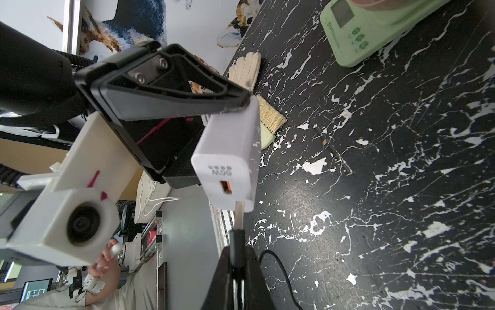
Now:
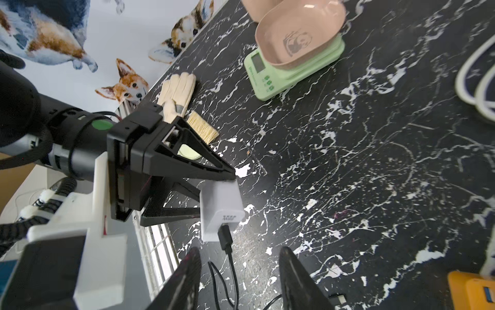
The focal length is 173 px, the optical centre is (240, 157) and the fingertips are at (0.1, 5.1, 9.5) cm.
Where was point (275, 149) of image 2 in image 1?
[367, 138]
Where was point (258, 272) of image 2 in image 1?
[334, 299]
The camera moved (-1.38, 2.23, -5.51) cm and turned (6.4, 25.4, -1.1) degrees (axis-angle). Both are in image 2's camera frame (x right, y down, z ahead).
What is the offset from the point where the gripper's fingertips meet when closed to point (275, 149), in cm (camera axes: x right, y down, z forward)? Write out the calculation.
Same point in image 1: (367, 138)
Lens distortion: small
Without the rotation = (367, 138) rotated by (-6.4, -25.4, 1.1) degrees = (273, 161)
Shift in y = 161 - 149 = 12 px
Pixels from centre = 161 - 157 = 4 px
Depth = (focal length × move down - pixels from centre × move ahead) / shift = (173 × 2.23 - 4 × (-5.51)) / 12 = (385.79 - (-22.04)) / 12 = 407.83 / 12 = 34.0 cm
Right of the camera ≈ 6.8 cm
Down from the camera ≈ -1.4 cm
From the fingertips = (right, down, depth) - fingertips = (6.8, -1.4, 34.0) - (0.1, 5.1, 9.5) = (6.7, -6.5, 24.5) cm
Is that point where the fingertips would close? no
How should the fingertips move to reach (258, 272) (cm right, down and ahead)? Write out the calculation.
Same point in image 1: (334, 299)
Lens distortion: small
Without the rotation = (334, 299) rotated by (-6.4, -25.4, 1.1) degrees = (251, 314)
Shift in y = 314 - 272 = 42 px
Pixels from centre = 314 - 157 = 157 px
Depth = (focal length × move down - pixels from centre × move ahead) / shift = (173 × 2.23 - 157 × (-5.51)) / 42 = (385.79 - (-865.07)) / 42 = 1250.86 / 42 = 29.8 cm
Right of the camera ≈ 3.1 cm
Down from the camera ≈ 18.4 cm
From the fingertips = (right, down, depth) - fingertips = (3.1, 18.4, 29.8) - (0.1, 5.1, 9.5) = (3.0, 13.3, 20.3) cm
Is that point where the fingertips would close? no
